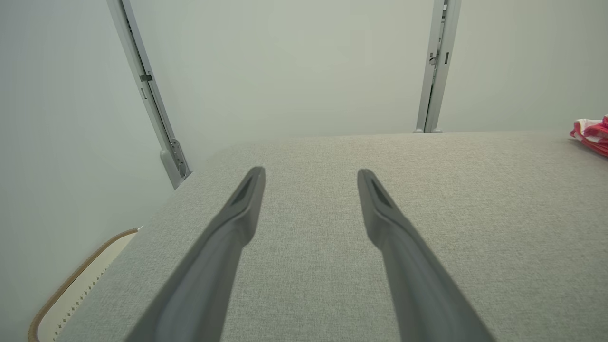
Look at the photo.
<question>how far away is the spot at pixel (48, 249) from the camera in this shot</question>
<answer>18.2 inches.</answer>
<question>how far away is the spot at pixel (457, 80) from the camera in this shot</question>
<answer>30.2 inches.</answer>
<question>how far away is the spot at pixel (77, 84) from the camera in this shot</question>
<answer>21.1 inches.</answer>
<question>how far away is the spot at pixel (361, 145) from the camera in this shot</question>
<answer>18.6 inches.</answer>
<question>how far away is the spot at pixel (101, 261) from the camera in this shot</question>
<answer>22.3 inches.</answer>
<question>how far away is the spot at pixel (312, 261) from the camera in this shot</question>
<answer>9.8 inches.</answer>
